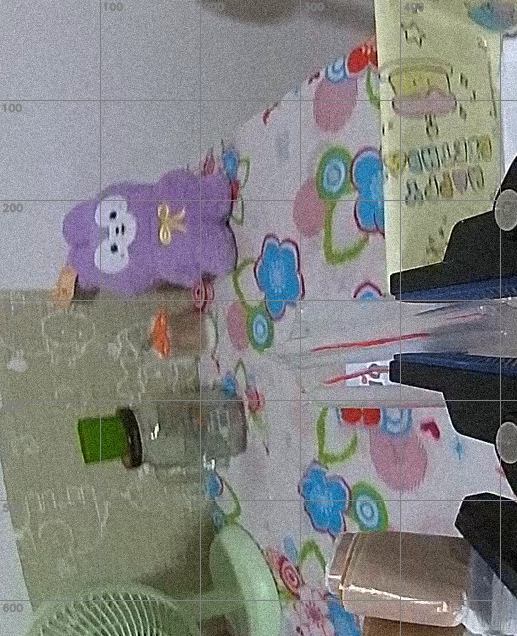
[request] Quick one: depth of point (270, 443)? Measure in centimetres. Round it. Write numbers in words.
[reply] Fifty-five centimetres
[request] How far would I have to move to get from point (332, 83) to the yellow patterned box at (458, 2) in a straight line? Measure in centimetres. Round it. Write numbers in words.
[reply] Twenty centimetres
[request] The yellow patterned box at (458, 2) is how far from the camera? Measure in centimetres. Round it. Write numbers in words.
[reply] Twenty-two centimetres
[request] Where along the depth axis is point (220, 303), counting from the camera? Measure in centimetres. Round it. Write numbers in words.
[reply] Sixty-four centimetres
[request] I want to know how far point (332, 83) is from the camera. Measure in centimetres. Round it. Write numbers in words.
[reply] Forty-two centimetres
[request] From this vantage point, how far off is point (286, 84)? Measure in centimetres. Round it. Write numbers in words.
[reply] Eighty-one centimetres
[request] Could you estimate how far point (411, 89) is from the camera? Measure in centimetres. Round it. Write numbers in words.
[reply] Twenty-three centimetres
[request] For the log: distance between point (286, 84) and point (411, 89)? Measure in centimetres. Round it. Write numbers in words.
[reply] Sixty-five centimetres
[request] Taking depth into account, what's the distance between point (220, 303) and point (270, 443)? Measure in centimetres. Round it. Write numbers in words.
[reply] Nineteen centimetres
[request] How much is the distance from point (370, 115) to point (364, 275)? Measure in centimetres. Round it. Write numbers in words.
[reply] Thirteen centimetres
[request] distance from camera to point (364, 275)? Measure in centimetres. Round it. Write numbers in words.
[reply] Forty centimetres
